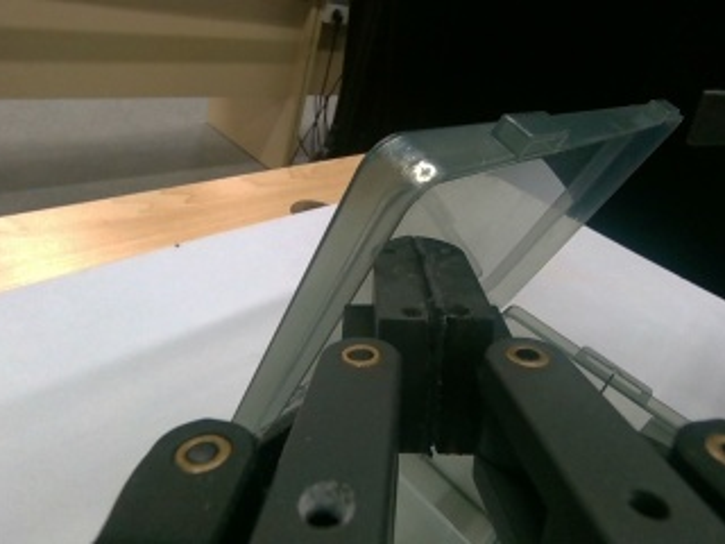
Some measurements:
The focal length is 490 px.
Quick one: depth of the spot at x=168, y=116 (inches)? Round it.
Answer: 85 in
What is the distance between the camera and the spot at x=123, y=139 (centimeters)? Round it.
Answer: 190 cm
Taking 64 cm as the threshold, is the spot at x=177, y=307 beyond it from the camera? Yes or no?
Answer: No
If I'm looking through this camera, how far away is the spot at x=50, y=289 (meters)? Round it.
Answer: 0.26 m
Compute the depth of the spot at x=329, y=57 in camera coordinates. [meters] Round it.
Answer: 1.78 m
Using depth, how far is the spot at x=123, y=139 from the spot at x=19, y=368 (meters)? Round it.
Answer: 1.93 m
